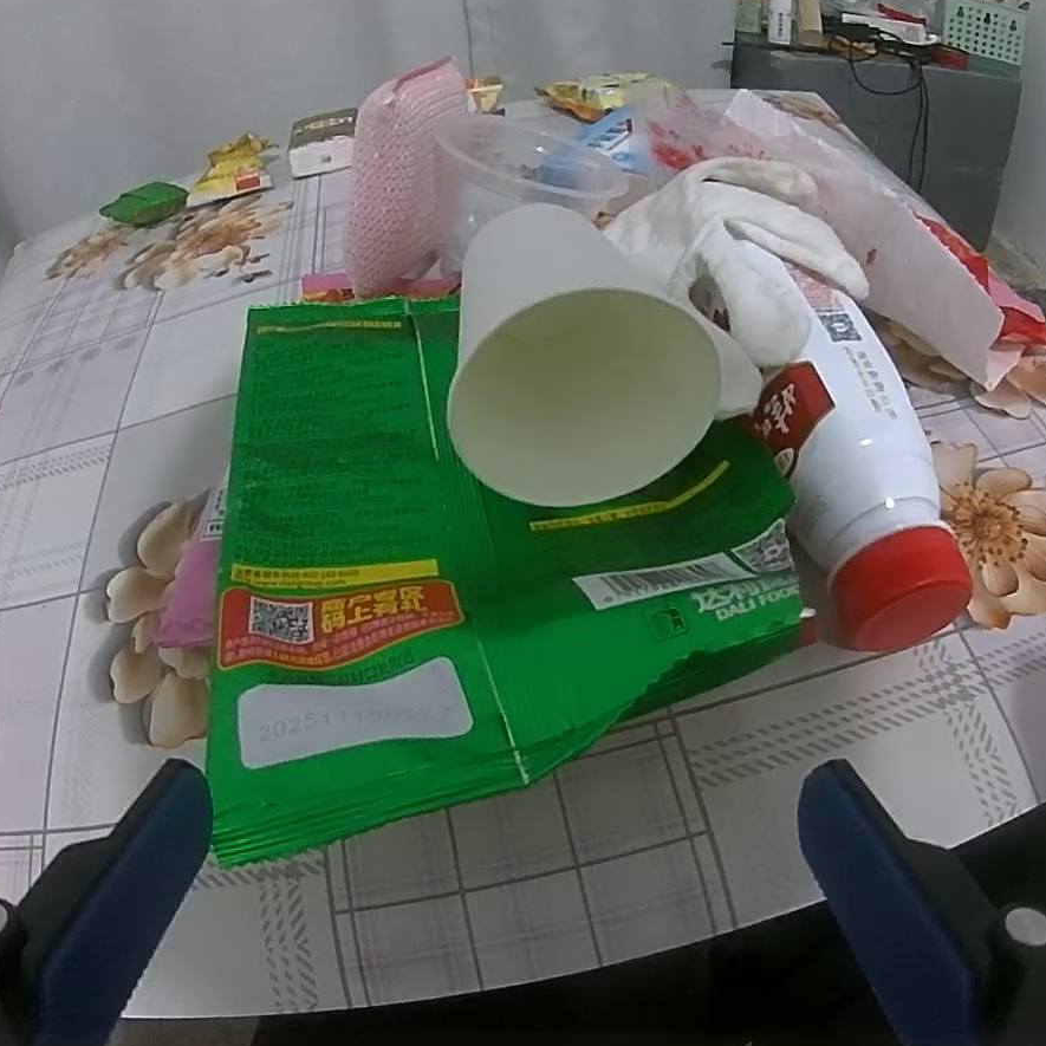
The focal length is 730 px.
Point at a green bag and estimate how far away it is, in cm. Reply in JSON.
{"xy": [421, 643], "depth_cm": 16.2}
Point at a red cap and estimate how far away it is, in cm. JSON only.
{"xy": [900, 590], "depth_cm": 16.6}
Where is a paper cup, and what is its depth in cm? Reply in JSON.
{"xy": [585, 387], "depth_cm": 18.5}
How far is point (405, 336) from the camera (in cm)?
27.2
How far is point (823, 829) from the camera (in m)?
0.097
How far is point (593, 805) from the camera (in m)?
0.190
